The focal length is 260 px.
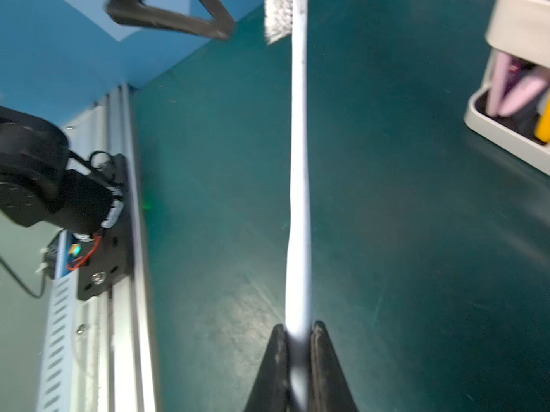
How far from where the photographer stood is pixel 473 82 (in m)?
0.248

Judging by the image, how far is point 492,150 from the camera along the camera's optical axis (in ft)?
0.703

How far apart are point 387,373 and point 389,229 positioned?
10.1cm

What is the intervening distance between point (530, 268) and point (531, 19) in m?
0.154

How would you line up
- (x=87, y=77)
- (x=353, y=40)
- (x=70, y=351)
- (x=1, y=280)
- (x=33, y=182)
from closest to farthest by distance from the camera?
(x=33, y=182) → (x=70, y=351) → (x=353, y=40) → (x=1, y=280) → (x=87, y=77)

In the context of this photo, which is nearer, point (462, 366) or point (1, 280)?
point (462, 366)

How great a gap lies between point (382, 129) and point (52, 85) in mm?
588

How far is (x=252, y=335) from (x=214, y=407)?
55 millimetres

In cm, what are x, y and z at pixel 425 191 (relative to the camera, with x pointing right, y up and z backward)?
(13.5, 1.3, -22.2)

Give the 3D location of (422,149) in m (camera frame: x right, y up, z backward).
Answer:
(0.143, 0.051, -0.240)

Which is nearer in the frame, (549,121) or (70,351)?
(549,121)

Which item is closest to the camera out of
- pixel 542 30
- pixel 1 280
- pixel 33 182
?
pixel 542 30

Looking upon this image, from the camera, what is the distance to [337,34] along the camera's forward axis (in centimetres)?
36.3

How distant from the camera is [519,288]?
0.170 metres

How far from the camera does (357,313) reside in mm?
204

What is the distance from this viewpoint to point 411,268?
0.202 m

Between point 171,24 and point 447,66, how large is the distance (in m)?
0.278

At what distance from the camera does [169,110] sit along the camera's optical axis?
44.1 cm

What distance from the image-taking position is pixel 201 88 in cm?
43.6

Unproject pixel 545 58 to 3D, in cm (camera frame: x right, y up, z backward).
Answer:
(17.4, 8.8, -15.0)

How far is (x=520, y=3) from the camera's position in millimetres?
147

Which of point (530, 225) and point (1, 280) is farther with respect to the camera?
point (1, 280)

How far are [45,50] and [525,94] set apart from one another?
2.194ft
